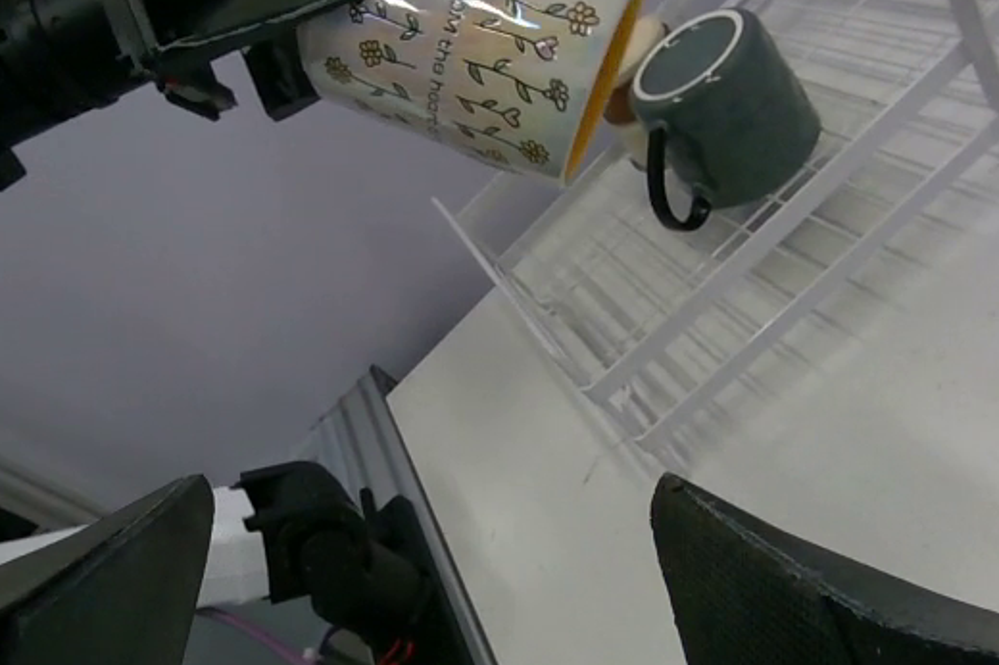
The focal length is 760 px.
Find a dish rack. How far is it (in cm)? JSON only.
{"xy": [900, 18], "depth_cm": 52.7}
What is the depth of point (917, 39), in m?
0.51
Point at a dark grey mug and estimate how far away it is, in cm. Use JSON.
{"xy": [723, 108], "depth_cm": 43.7}
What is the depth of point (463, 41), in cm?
26.9
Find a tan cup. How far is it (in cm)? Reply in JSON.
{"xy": [485, 43], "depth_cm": 26.7}
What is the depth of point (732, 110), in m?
0.44
